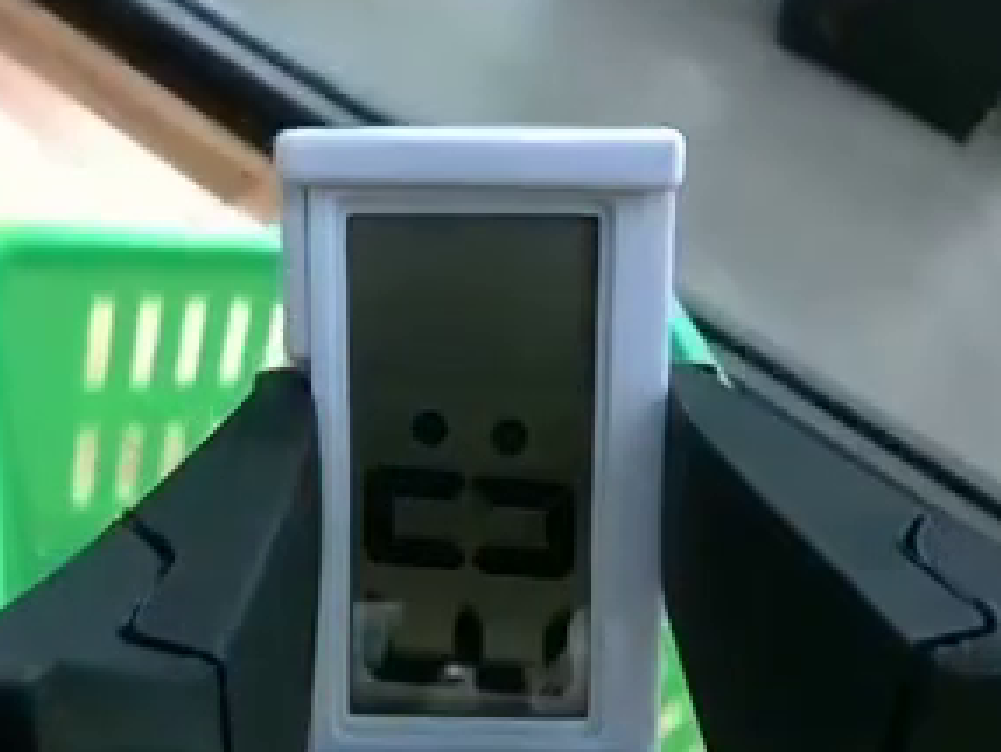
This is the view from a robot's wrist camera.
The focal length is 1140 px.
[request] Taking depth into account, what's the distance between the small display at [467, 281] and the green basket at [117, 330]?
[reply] 83 millimeters.
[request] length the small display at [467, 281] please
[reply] 48 millimeters.
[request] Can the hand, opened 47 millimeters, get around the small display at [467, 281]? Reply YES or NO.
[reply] YES.
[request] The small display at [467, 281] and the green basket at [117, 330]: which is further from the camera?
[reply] The green basket.
